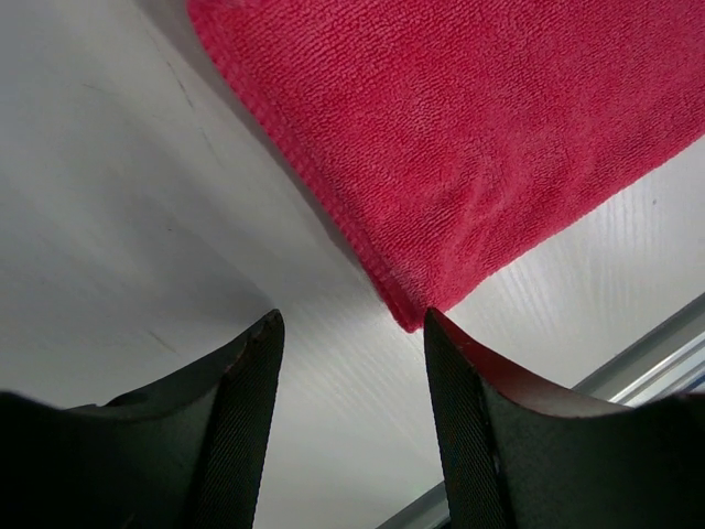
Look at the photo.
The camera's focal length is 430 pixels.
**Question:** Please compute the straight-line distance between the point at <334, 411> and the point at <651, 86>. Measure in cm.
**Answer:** ~17.7 cm

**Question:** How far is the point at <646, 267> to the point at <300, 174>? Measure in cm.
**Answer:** ~19.6 cm

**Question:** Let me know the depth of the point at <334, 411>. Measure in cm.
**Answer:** ~18.8 cm

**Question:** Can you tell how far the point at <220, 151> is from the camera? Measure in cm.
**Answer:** ~11.7 cm

